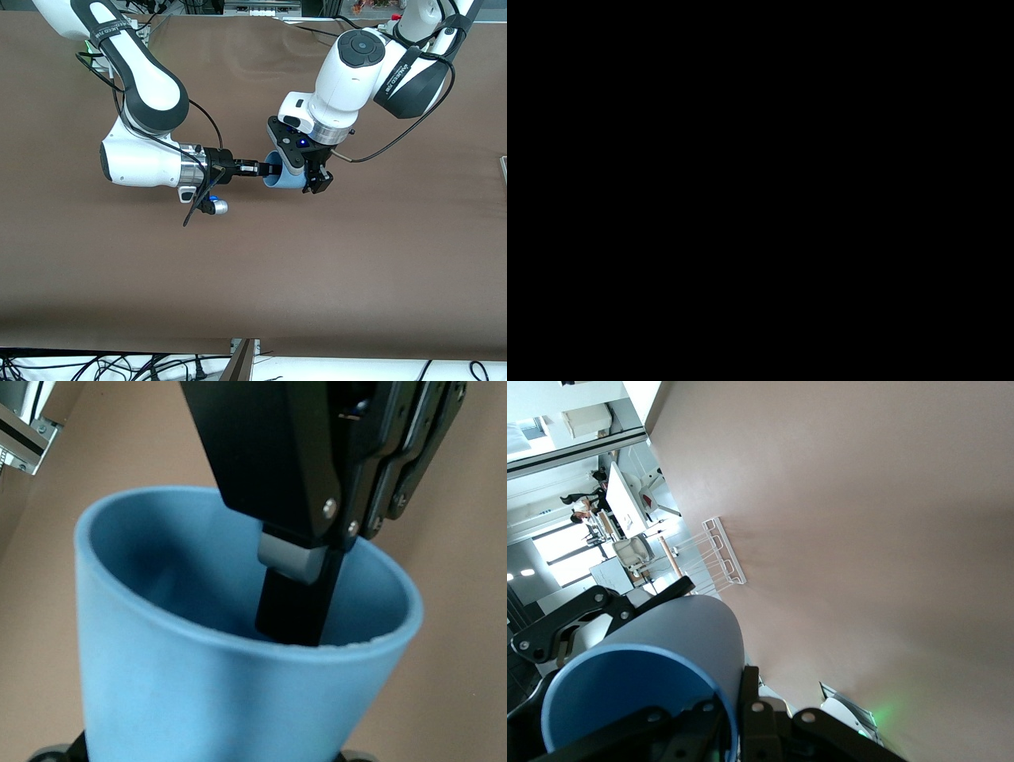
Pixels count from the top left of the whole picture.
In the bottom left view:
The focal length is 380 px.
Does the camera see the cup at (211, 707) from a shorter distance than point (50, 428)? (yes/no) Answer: Yes
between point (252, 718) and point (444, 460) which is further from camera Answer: point (444, 460)
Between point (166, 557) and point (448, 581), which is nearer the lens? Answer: point (166, 557)
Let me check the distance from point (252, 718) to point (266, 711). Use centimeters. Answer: 0.4
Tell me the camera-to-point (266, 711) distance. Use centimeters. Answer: 9.7
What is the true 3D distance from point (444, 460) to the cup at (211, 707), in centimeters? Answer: 42.6
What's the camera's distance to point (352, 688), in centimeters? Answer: 10.0
